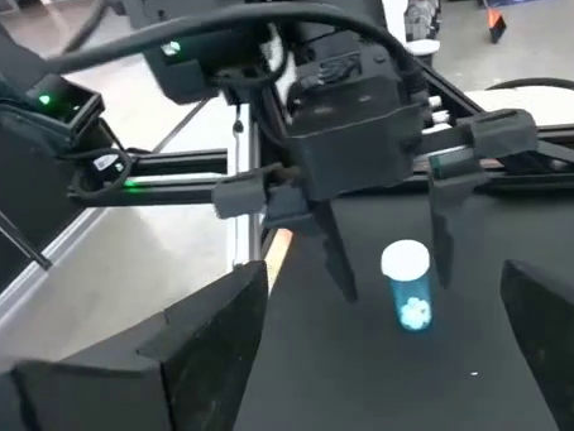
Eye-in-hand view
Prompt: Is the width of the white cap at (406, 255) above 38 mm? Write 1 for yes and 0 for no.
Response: 0

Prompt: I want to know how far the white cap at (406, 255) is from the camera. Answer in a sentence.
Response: From the lens, the white cap at (406, 255) is about 234 mm away.

